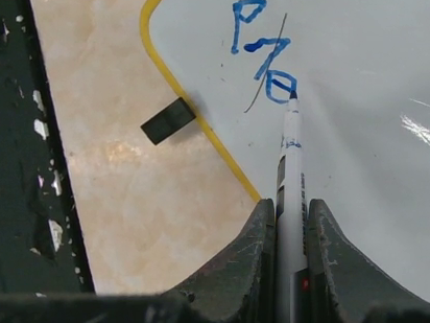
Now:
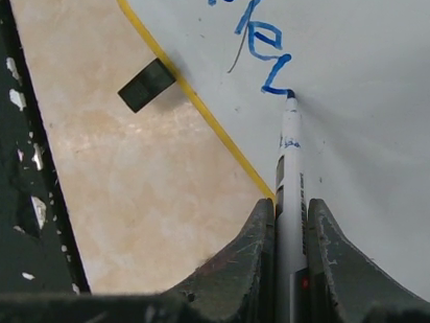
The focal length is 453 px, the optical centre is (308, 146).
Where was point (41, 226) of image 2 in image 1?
[56, 248]
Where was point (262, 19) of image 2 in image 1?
[280, 68]
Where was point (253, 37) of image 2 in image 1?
[270, 83]
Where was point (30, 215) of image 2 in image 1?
[47, 238]
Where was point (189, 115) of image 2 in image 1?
[201, 148]
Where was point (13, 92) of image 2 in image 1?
[37, 122]
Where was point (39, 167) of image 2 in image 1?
[57, 193]
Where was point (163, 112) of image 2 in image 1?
[177, 144]
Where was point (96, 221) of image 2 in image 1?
[109, 244]
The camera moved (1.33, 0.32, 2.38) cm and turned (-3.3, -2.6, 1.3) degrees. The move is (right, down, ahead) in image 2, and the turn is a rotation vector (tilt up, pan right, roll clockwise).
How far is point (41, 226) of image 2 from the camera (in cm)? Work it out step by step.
Same point in image 1: (56, 248)
Lens distortion: small
Without the rotation = (56, 248) rotated by (3.3, 2.6, -1.3) degrees = (87, 224)
Disparity in x = 87 - 41 = 46 px
Pixels from centre = 87 - 308 = -221 px
Depth = (focal length · move right - pixels from centre · move ahead) / disparity = (453 · 1.33 - (-221) · 2.38) / 46 = (602.49 - (-525.98)) / 46 = 1128.47 / 46 = 24.5 cm
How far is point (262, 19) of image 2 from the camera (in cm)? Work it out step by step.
Same point in image 1: (280, 68)
Lens distortion: small
Without the rotation = (280, 68) rotated by (3.3, 2.6, -1.3) degrees = (298, 41)
Disparity in x = 298 - 262 = 36 px
Pixels from centre = 298 - 308 = -10 px
Depth = (focal length · move right - pixels from centre · move ahead) / disparity = (453 · 1.33 - (-10) · 2.38) / 36 = (602.49 - (-23.8)) / 36 = 626.29 / 36 = 17.4 cm
